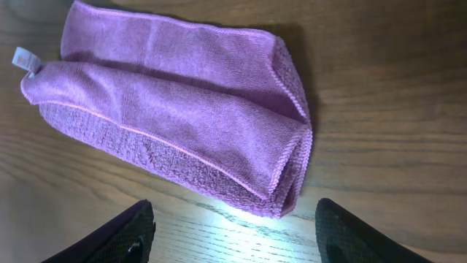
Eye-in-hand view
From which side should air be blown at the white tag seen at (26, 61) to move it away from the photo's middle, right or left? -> Right.
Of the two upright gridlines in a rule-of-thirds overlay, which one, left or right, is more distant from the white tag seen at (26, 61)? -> Right.
